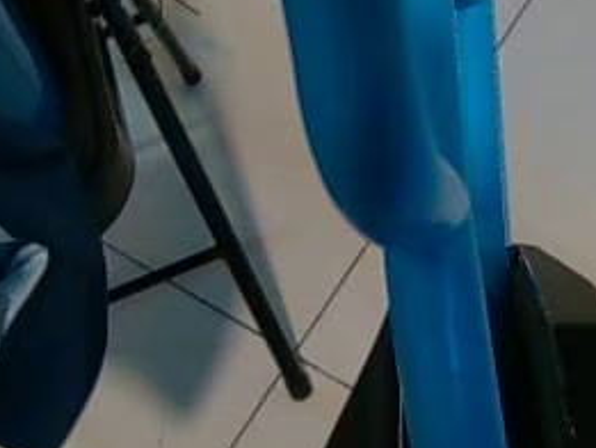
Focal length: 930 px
Taking the point at (298, 3) as the reference, how far behind it is the point at (254, 186) in depth? (Unit: cm) Leave out the unit. -> 88.5
What depth would a depth sensor at the camera report for the point at (234, 62)? (Unit: cm) Leave out the unit. -> 100.3
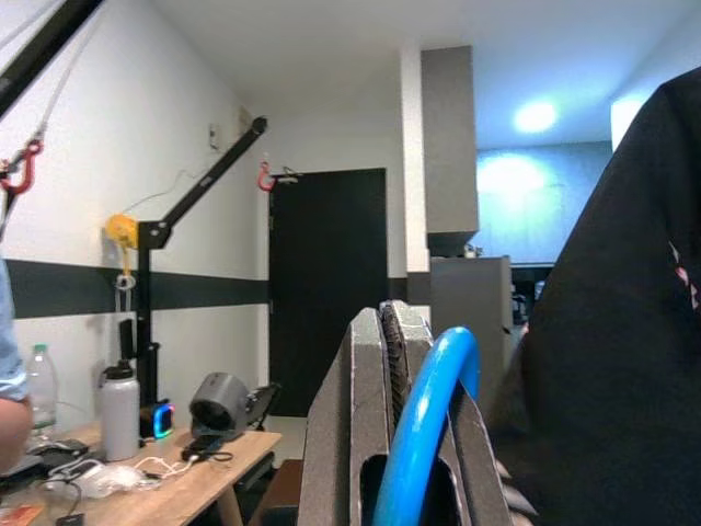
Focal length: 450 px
Taking the point at (397, 313) as the reference, how far behind it is the point at (113, 499) in depth? (Unit: cm) Leave out the unit. -> 78.9
What depth would a depth sensor at the camera report for the point at (85, 502)? (Unit: cm) Leave out the unit. -> 87.8
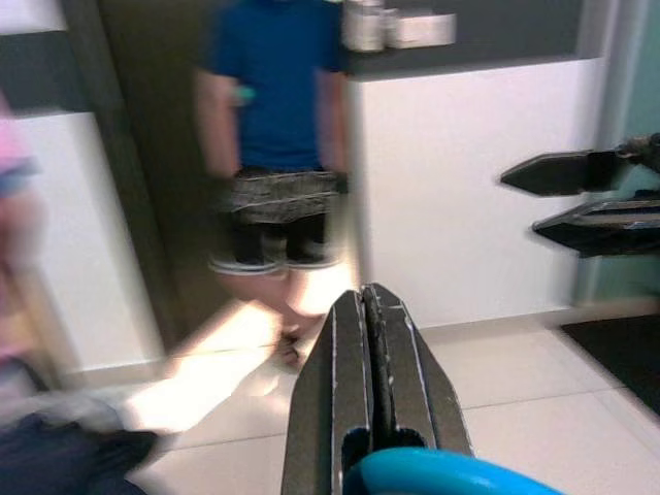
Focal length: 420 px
Taking the point at (304, 473) as the reference, how far behind it is the point at (418, 34) in depth? (Unit: cm) Leave out the unit. -> 104.0
What depth would a depth sensor at the camera report for the point at (456, 442)? (Unit: cm) Leave out the unit. -> 7.0
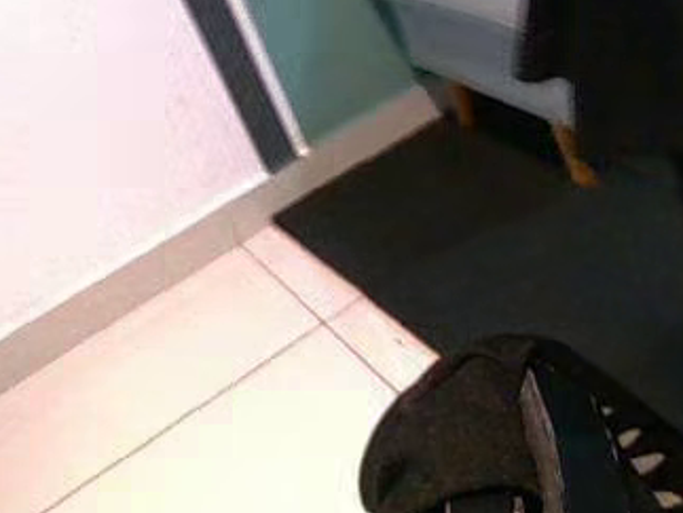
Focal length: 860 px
What depth would a depth sensor at the camera report for the point at (9, 340)? (Unit: cm) Leave out the unit. -> 142.2
